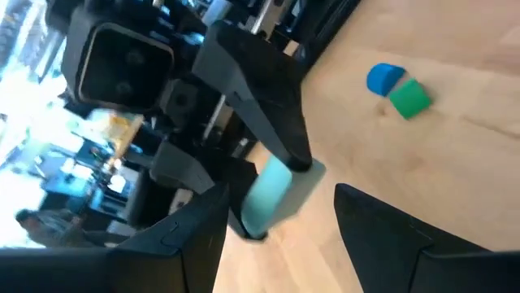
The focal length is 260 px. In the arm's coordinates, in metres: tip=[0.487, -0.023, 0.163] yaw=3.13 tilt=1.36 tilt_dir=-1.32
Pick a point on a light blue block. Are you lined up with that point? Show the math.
Light blue block: at (268, 194)
Spot straight below the gripper: (286, 195)
Gap right in the image ≈ 0.001 m
Gap up in the image ≈ -0.006 m
Image right, in the arm's axes = (cos(yaw), sin(yaw)) = (cos(3.13), sin(3.13)) = (-1.000, 0.012)
Image up, in the arm's axes = (-sin(yaw), cos(yaw)) = (-0.012, -1.000)
Move = gap right · image right + gap up · image up = 0.001 · (-1.000, 0.012) + (-0.006) · (-0.012, -1.000) = (-0.001, 0.006) m
Goal = tip + move = (0.487, -0.023) + (-0.001, 0.006) = (0.486, -0.017) m
Length of the move = √((-0.001)² + 0.006²) = 0.006 m
Lined up (within 0.02 m)? 0.006 < 0.02, so yes
